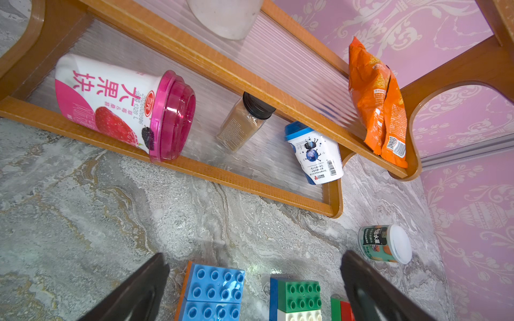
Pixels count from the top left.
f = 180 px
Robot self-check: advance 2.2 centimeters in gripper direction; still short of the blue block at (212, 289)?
Yep
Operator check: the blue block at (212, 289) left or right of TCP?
Confirmed: left.
